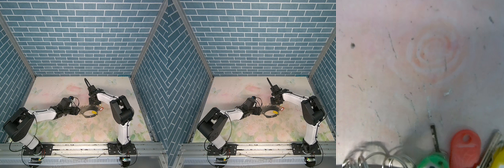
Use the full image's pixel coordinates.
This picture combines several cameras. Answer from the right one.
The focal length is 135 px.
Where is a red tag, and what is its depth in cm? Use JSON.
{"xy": [464, 152], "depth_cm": 10.2}
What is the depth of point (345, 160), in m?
0.110
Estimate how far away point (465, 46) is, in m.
0.090
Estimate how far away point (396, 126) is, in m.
0.103
